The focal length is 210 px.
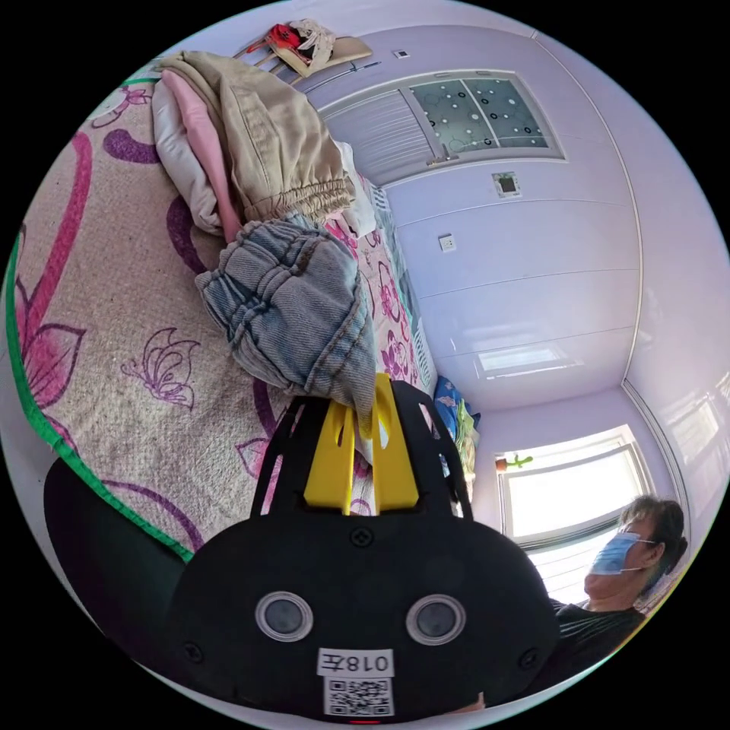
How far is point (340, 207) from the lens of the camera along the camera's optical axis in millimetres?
254

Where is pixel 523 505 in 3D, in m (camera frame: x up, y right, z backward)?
(-1.048, 1.197, -1.187)

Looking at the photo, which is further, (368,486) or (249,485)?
(368,486)

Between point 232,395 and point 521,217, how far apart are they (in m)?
1.757

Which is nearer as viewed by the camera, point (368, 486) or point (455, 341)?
point (368, 486)

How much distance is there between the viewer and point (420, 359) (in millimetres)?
1332

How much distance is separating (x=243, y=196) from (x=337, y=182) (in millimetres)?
174

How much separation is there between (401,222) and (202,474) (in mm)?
1609

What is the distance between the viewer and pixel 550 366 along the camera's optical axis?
1493 millimetres

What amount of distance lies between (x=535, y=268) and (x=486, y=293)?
437 millimetres

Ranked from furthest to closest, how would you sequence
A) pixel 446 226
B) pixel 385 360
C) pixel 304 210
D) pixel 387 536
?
pixel 446 226
pixel 385 360
pixel 304 210
pixel 387 536

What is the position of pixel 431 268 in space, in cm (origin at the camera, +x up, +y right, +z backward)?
(72.2, 44.4, -138.0)

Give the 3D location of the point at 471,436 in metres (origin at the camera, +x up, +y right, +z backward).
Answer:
(-0.533, 0.822, -1.558)

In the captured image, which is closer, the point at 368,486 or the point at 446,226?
the point at 368,486

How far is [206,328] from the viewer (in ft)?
0.497

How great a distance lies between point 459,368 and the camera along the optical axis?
5.780 ft

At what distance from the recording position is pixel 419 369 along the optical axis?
4.079ft

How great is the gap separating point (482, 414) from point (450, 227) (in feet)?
5.592

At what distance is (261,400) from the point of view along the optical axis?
0.207 metres

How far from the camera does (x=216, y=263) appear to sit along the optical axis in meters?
0.155

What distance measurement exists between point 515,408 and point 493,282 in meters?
1.294

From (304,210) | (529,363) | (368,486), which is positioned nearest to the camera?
(304,210)

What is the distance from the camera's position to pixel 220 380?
0.545 feet
